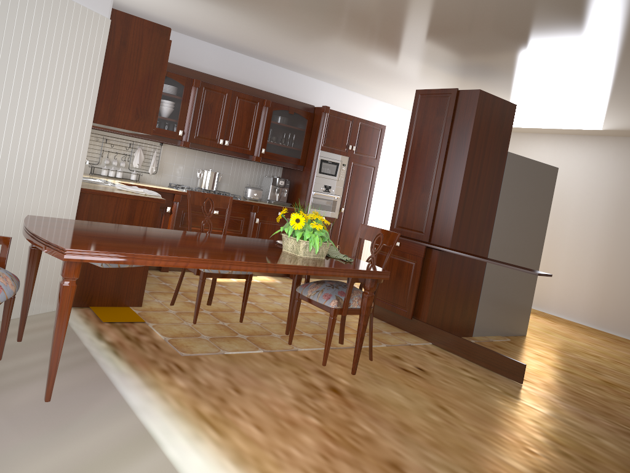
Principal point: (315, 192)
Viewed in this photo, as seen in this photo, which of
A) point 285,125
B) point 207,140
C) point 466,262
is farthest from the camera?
point 285,125

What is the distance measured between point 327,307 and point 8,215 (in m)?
1.91

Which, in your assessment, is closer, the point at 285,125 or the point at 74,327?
the point at 74,327

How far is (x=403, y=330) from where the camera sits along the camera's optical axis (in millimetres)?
4800

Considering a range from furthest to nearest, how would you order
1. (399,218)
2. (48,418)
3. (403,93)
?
(403,93)
(399,218)
(48,418)

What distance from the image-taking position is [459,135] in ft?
15.7

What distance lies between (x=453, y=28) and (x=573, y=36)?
2.68 feet

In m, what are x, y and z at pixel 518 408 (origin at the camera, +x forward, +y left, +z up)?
(3.38, -1.27, -1.34)

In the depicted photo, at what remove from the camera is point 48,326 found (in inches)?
129

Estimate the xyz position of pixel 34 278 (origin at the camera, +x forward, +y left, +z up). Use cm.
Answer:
(240, 124, -38)

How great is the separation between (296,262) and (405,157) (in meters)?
2.96

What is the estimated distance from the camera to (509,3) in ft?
11.0

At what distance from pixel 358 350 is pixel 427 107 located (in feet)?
9.62

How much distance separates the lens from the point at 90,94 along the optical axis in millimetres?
3533

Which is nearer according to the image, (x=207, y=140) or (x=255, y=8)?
(x=255, y=8)

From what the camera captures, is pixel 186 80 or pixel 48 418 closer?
pixel 48 418

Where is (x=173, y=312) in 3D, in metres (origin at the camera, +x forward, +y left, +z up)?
(4.02, 1.05, -0.88)

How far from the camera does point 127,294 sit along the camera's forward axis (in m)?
3.93

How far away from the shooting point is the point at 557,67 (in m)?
4.50

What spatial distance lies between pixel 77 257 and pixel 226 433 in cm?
105

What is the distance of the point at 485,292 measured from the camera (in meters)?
5.09

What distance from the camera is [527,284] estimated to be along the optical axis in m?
5.50

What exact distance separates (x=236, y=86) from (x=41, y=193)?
2.84 meters
